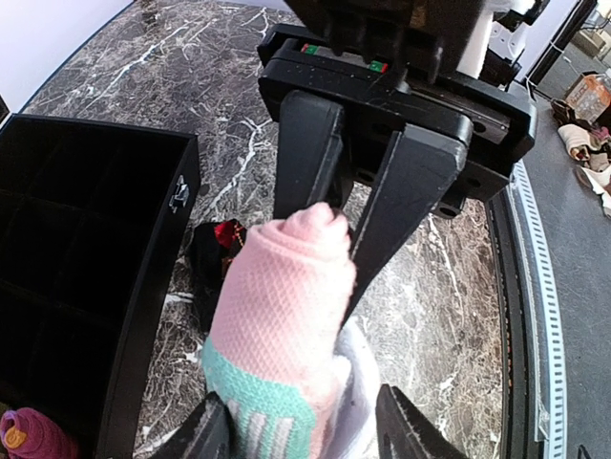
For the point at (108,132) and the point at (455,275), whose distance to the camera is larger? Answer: The point at (455,275)
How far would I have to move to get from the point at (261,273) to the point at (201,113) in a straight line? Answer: 15.0 inches
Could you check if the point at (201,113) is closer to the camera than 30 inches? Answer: Yes
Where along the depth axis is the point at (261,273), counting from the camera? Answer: 3.1 inches
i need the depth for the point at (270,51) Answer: 4.2 inches
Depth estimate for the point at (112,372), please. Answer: 6.9 inches
